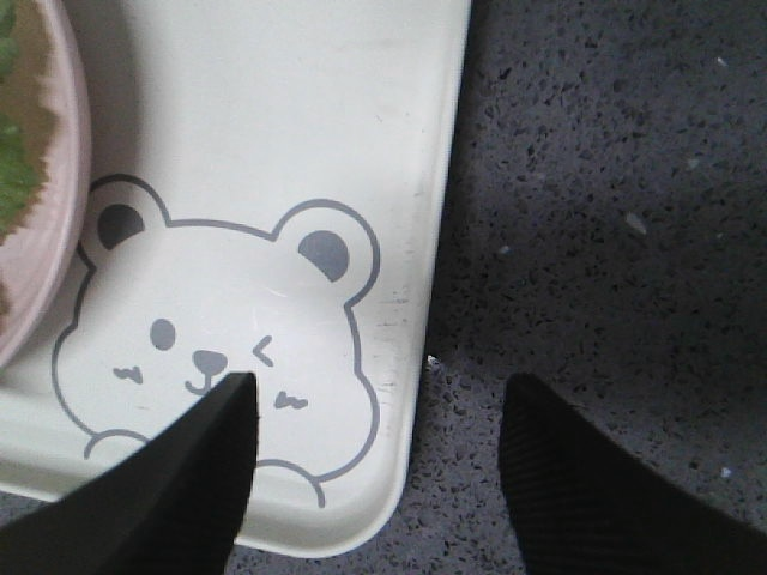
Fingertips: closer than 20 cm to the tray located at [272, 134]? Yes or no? yes
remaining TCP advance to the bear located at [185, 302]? 7.9 cm
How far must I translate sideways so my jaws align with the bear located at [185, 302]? 6.4 cm left
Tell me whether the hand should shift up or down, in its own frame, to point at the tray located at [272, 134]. up
